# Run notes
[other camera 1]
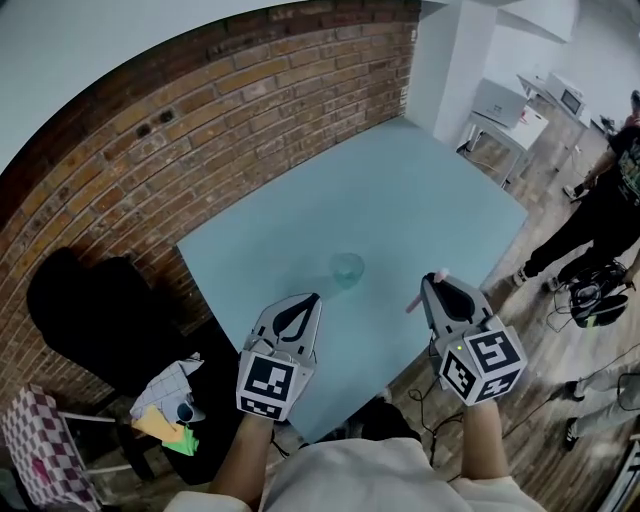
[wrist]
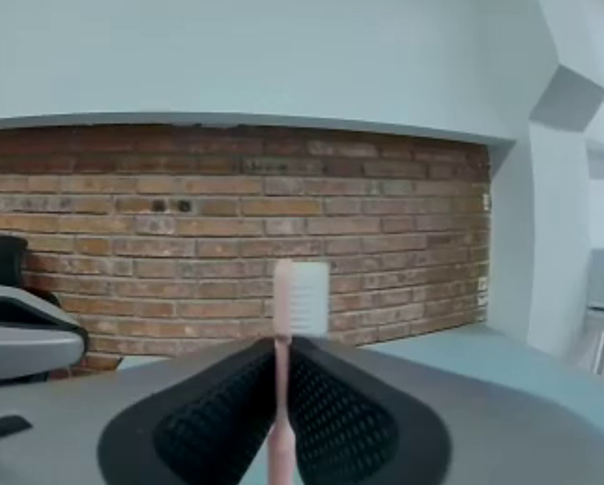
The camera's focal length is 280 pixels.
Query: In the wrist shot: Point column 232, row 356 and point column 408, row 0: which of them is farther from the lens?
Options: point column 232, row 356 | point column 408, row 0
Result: point column 408, row 0
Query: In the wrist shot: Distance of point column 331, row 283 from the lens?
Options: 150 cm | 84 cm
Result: 84 cm
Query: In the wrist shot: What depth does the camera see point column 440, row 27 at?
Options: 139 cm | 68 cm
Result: 68 cm
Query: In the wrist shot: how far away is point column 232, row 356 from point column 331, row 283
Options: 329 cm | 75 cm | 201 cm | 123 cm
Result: 75 cm
